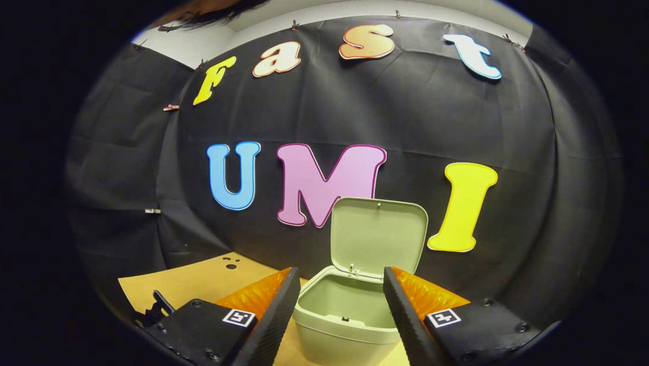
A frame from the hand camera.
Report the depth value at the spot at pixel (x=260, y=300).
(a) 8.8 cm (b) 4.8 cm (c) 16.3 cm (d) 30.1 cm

(a) 8.8 cm

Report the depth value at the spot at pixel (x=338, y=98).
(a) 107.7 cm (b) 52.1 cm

(b) 52.1 cm

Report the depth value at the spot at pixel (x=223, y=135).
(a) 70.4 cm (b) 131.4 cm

(a) 70.4 cm

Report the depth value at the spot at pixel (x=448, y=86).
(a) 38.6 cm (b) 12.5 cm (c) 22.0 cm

(a) 38.6 cm

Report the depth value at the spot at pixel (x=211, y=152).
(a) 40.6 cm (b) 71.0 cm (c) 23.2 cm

(b) 71.0 cm

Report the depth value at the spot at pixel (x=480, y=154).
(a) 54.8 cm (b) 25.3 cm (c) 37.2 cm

(c) 37.2 cm

